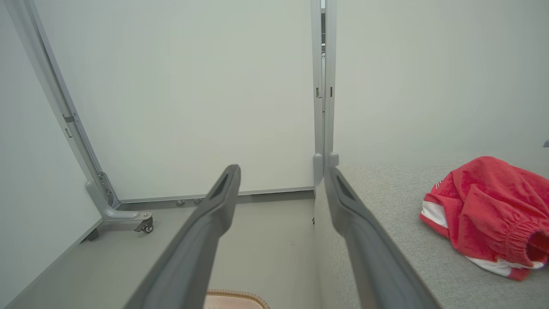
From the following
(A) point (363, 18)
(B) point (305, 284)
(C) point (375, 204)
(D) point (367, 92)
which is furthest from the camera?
(D) point (367, 92)

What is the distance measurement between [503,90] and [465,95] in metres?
0.146

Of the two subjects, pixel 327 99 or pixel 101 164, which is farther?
pixel 101 164

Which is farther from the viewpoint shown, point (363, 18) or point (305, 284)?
point (363, 18)

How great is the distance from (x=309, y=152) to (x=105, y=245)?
36.09 inches

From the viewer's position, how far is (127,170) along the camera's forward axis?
0.924m

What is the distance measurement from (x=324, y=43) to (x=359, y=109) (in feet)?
0.886

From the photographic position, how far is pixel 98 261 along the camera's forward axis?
76.3 centimetres

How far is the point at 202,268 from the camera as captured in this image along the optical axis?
0.217 ft

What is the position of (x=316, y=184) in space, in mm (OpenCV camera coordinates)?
(183, 131, 905)

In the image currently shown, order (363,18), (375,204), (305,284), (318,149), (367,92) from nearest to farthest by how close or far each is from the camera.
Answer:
(375,204) < (305,284) < (363,18) < (367,92) < (318,149)

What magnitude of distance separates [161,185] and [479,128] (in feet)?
4.452

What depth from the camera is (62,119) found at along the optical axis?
2.393 ft

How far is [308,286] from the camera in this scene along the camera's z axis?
59.9 cm

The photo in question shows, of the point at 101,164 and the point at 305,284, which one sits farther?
the point at 101,164

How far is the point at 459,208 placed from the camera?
10.82 inches

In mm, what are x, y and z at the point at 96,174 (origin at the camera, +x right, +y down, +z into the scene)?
(-760, 84, 881)

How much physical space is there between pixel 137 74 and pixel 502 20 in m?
1.293

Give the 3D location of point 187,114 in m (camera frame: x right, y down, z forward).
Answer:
(-0.340, -0.156, 0.822)

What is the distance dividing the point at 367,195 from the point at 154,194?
36.92 inches

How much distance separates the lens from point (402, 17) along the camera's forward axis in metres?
0.671

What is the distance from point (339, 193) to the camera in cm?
8.9

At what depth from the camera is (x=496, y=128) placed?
0.800 m
